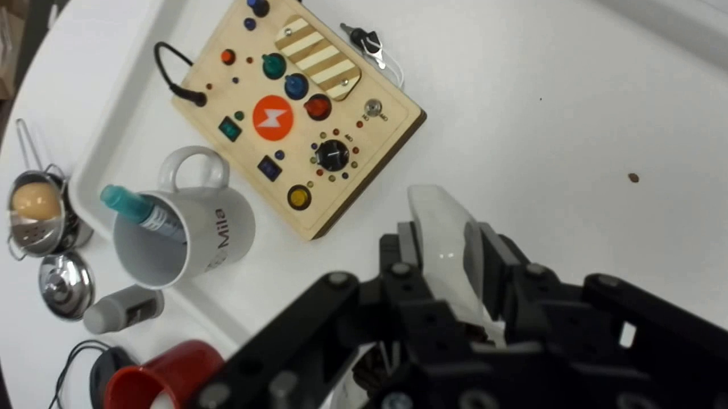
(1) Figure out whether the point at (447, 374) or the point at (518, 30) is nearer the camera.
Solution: The point at (447, 374).
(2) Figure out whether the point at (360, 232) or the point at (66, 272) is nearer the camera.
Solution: The point at (360, 232).
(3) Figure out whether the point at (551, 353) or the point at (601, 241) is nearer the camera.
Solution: The point at (551, 353).
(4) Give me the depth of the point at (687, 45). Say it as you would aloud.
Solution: Thirty centimetres.
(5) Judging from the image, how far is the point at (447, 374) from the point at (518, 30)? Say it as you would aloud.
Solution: Thirty-two centimetres.
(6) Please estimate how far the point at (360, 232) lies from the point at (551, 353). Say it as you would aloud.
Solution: Thirty centimetres.
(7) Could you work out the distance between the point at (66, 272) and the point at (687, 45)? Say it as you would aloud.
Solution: Sixty-five centimetres.
